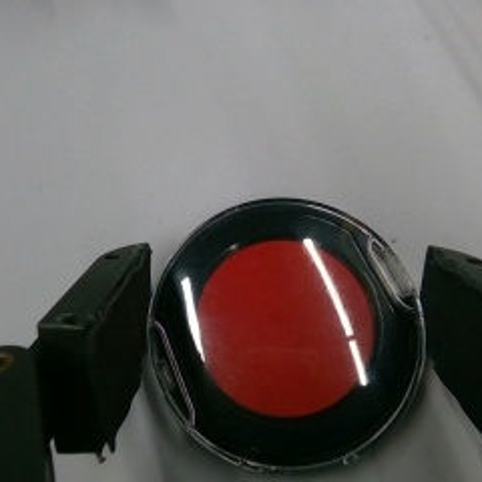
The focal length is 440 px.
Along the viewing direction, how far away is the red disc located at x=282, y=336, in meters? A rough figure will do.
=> 0.10m from the camera.
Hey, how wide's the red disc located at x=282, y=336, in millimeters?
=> My estimate is 37mm.
